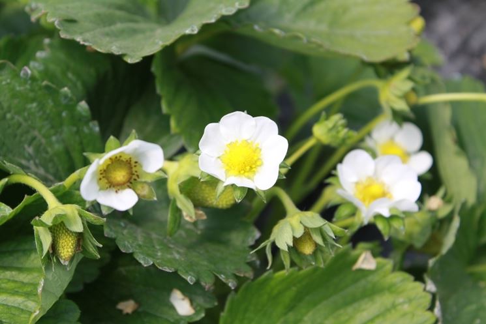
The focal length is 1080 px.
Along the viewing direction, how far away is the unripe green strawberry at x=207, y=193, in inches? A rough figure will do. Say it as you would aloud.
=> fourteen inches
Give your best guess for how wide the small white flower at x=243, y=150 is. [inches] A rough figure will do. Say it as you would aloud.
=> one inch
